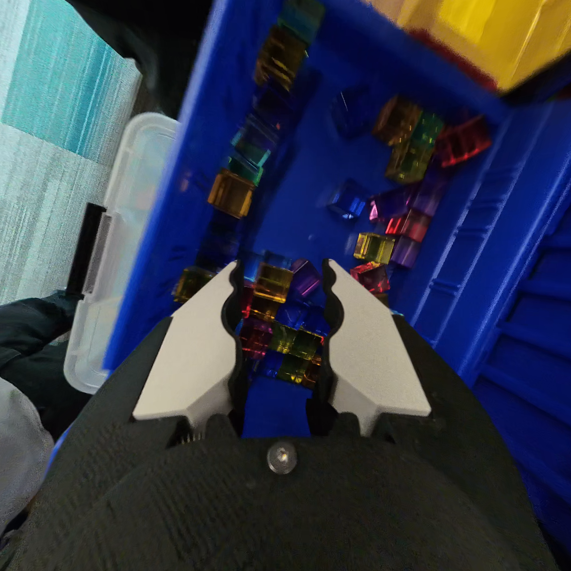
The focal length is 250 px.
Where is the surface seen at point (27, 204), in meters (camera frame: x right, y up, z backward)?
(-1.191, 0.377, -1.147)

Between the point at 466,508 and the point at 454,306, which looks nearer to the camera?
the point at 466,508

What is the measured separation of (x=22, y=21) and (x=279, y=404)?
1.798 m

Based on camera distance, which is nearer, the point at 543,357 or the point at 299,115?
the point at 543,357

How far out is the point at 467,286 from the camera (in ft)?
0.592

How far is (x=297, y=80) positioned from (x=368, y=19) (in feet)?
0.202

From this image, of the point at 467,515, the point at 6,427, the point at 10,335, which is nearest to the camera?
the point at 467,515

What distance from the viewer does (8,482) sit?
41.8 centimetres

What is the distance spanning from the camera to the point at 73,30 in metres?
1.052

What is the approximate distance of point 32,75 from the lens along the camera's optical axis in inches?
41.71

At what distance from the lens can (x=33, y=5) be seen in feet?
3.332

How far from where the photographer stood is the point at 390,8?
0.686 ft

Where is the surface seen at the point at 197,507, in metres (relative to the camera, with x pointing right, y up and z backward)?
(-0.016, -0.039, -0.044)

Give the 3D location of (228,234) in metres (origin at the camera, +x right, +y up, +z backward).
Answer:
(-0.044, 0.039, -0.191)

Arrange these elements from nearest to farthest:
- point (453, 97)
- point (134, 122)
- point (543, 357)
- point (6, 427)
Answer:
point (543, 357)
point (453, 97)
point (134, 122)
point (6, 427)

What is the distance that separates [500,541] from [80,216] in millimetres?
1584

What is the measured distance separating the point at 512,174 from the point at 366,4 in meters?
0.150

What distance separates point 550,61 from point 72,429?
30.5 centimetres

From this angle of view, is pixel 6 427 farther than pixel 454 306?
Yes

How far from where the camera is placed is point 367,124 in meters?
0.219

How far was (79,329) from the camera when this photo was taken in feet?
1.153

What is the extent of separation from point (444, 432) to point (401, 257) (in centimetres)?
19.3

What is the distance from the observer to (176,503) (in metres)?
0.044
